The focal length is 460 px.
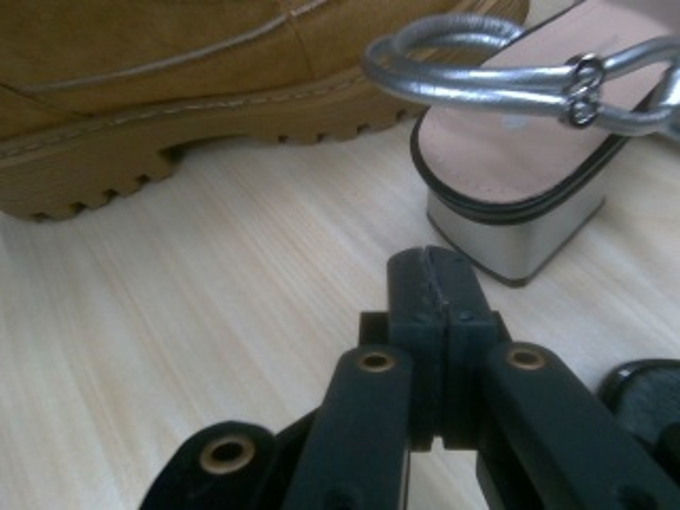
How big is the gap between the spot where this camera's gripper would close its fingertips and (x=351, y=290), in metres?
0.07

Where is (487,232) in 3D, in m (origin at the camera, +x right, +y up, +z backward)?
(0.049, 0.007, -0.149)

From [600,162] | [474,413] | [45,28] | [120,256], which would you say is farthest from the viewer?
[120,256]

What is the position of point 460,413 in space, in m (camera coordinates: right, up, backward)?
(0.020, -0.027, -0.077)

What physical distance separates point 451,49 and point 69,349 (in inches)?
8.13

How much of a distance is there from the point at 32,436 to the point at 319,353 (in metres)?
0.12

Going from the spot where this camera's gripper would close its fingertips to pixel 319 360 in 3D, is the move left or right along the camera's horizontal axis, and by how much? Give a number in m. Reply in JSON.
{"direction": "left", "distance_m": 0.026}

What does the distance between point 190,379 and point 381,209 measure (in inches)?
4.03

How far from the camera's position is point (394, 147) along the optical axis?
0.21m

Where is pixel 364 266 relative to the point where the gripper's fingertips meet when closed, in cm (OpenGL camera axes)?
(-0.9, 0.2, -7.5)

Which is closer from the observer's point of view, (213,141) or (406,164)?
(406,164)

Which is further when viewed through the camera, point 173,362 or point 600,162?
point 173,362

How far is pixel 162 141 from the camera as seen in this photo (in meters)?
0.22

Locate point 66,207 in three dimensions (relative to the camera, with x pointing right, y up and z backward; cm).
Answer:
(-13.2, 2.3, -23.6)

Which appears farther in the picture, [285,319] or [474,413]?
[285,319]

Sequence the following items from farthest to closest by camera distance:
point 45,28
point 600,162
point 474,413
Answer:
point 45,28 > point 600,162 > point 474,413

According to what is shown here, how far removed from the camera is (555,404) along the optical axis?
0.191ft

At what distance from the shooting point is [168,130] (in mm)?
214

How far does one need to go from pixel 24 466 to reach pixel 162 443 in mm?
58

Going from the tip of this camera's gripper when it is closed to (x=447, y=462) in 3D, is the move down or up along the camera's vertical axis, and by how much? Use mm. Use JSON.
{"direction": "down", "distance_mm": 60}

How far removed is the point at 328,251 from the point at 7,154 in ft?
0.45

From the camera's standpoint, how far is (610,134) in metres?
0.13

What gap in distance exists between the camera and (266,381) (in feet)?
0.58

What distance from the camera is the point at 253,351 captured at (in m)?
0.18

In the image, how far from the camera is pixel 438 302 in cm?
8.2

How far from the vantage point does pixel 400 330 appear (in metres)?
0.08

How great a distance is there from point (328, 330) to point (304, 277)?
0.085 ft
